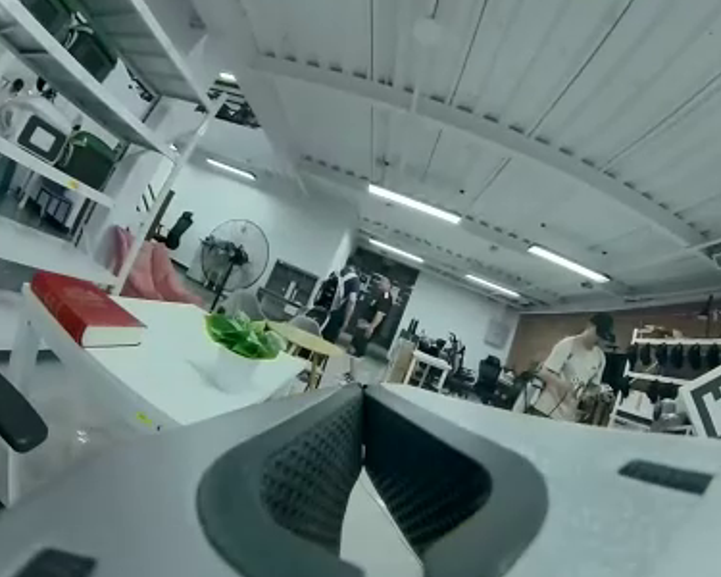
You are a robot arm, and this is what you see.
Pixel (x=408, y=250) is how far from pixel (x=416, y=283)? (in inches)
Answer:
25.6 in
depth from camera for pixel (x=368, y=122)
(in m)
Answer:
2.734 m
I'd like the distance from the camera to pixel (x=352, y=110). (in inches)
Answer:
103.3 in
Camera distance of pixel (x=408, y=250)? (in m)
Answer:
5.010 m
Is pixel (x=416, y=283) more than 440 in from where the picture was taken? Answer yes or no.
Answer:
no
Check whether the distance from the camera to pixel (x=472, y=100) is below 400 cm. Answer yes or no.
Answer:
yes
